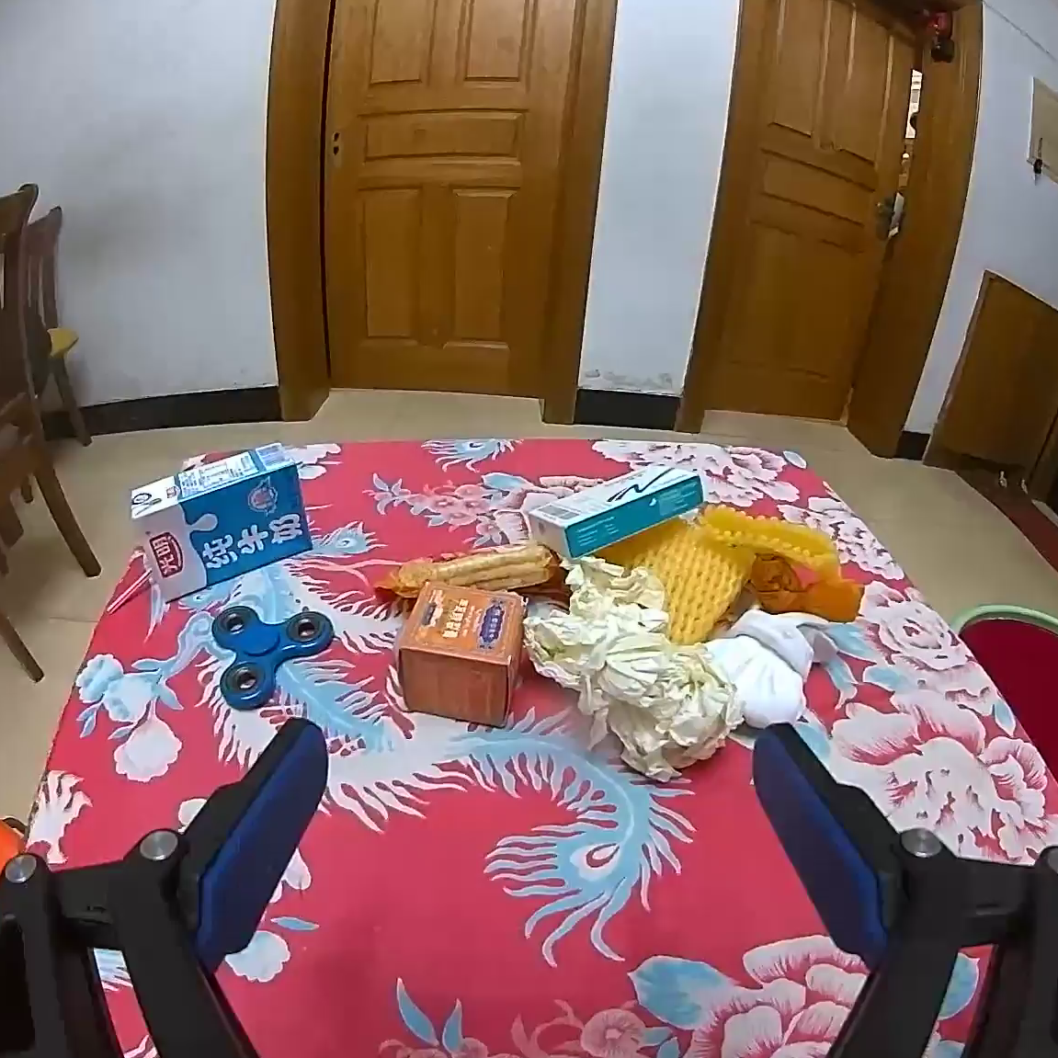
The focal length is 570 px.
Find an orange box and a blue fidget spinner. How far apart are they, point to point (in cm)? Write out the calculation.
Orange box: at (460, 643), depth ≈ 23.5 cm
Blue fidget spinner: at (261, 643), depth ≈ 26.9 cm
Difference across the image ≈ 11.3 cm
Depth difference = 26.9 - 23.5 = 3.4 cm
Total distance = sqrt(difference across the image^2 + depth difference^2) = sqrt(11.3^2 + 3.4^2) = 11.8 cm
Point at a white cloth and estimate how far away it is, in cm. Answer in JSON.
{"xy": [649, 689], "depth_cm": 21.8}
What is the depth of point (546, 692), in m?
0.275
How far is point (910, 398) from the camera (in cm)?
180.5
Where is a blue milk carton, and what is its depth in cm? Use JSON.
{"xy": [220, 519], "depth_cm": 29.6}
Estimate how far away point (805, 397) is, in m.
2.093
